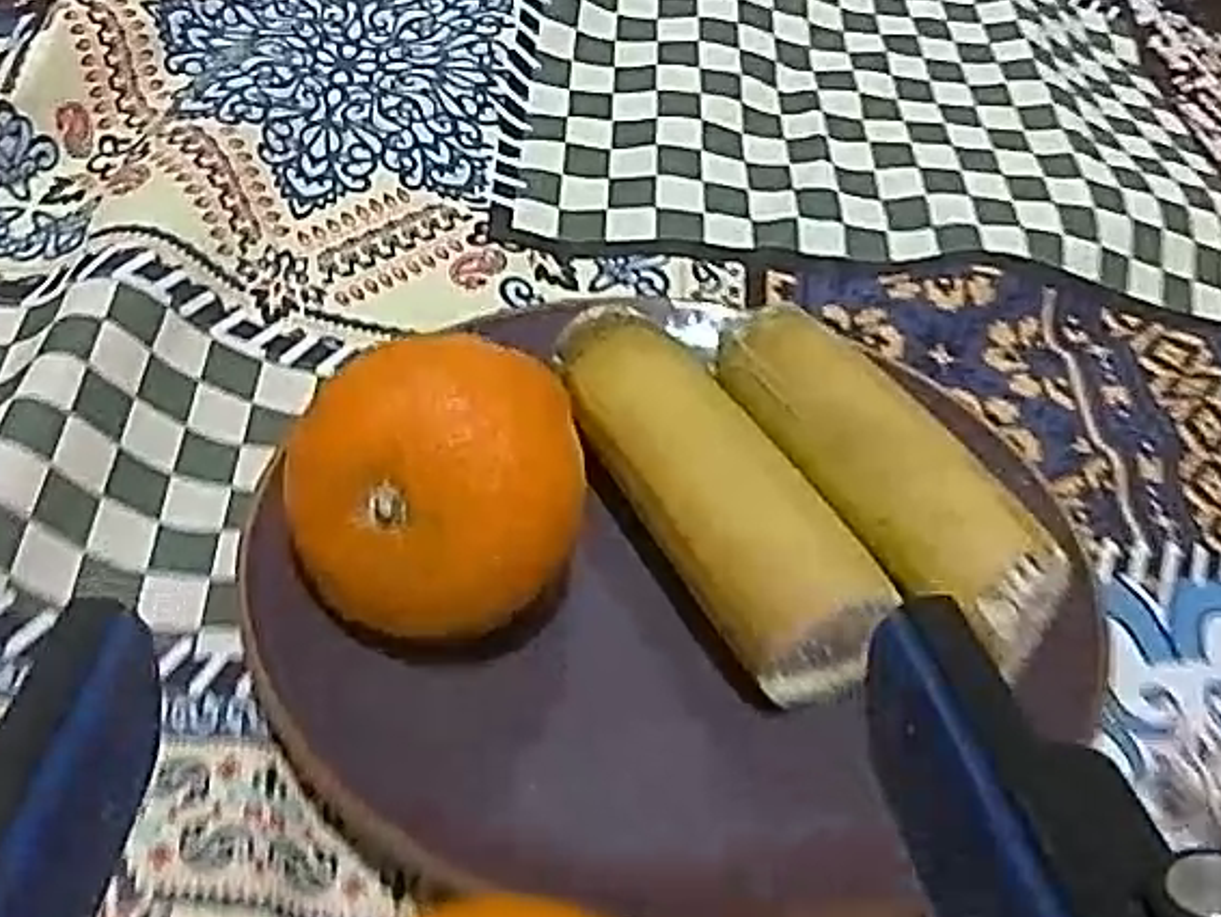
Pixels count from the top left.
For my lab report, what is the width of the small orange @ (x=436, y=473)? In centimeters, please. Tell me briefly.
6.2 centimeters
Can you see whether the patchwork cloth @ (x=318, y=24) or the dark brown plate is farther from the camera? Answer in a sentence.
It would be the patchwork cloth.
